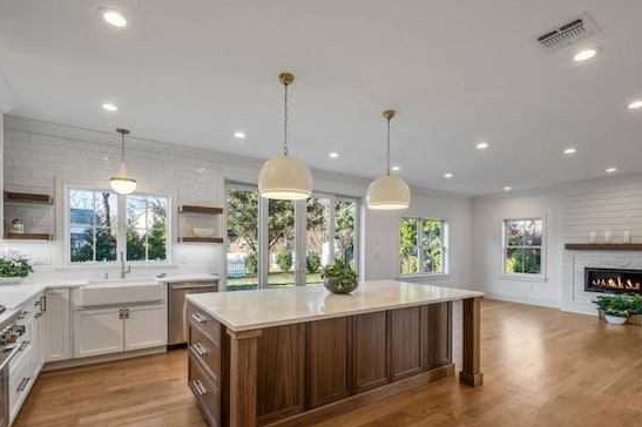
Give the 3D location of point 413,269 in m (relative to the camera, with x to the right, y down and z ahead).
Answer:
(2.20, 1.34, 8.16)

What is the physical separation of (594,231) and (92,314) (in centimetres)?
851

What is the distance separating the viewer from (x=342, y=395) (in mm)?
2711

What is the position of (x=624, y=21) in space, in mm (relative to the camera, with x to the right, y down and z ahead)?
(1754, -1106, 2042)

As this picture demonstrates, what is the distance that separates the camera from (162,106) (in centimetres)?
338

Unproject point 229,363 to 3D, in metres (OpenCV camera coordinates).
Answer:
(-0.61, 1.00, 2.25)

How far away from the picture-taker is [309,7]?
195cm

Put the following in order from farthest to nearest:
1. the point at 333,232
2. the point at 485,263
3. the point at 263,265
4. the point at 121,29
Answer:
the point at 485,263
the point at 333,232
the point at 263,265
the point at 121,29

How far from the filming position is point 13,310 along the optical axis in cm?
220

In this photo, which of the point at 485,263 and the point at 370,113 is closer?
the point at 370,113

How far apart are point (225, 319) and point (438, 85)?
2454 millimetres

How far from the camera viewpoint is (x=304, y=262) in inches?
238

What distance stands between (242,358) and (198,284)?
105 inches

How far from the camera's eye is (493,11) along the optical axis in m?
1.97

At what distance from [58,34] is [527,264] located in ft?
29.7

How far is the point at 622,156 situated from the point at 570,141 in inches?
59.1

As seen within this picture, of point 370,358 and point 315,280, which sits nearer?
point 370,358

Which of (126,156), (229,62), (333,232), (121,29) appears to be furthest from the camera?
(333,232)

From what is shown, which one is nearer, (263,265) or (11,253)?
(11,253)

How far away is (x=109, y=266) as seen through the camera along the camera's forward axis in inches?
169

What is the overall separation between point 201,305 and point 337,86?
2.08 metres

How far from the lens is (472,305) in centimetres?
331

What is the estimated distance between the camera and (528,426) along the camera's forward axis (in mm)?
2553
